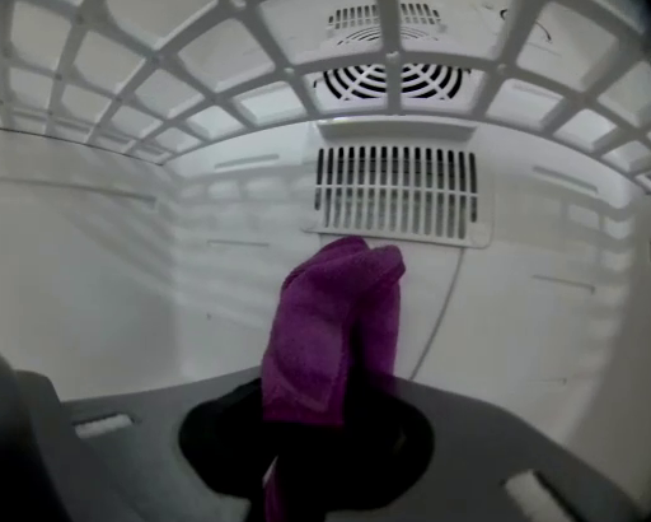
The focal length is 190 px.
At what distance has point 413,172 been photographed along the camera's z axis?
9.2 cm

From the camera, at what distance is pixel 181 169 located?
0.132m

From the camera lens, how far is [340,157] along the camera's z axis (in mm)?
102

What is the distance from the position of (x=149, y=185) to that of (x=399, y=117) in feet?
0.577

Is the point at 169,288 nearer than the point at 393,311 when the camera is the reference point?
No

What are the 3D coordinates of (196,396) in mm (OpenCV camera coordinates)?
(-51, 54, 57)

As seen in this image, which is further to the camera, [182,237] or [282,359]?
[182,237]

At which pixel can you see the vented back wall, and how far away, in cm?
[396, 195], 9.6 cm

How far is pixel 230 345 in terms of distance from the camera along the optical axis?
0.126 m

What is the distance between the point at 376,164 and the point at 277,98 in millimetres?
88

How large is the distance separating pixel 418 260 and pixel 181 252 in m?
0.173

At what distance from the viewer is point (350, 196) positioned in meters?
0.102

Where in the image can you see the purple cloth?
[332, 325]

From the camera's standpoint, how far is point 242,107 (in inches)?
2.87

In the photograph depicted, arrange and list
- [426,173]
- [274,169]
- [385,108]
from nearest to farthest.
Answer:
[385,108] < [426,173] < [274,169]

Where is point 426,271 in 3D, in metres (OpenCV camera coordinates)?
(0.051, 0.005, 0.092)

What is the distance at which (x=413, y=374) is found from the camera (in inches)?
3.66

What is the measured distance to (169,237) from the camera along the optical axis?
13.4cm

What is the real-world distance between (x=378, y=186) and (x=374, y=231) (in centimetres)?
2.4
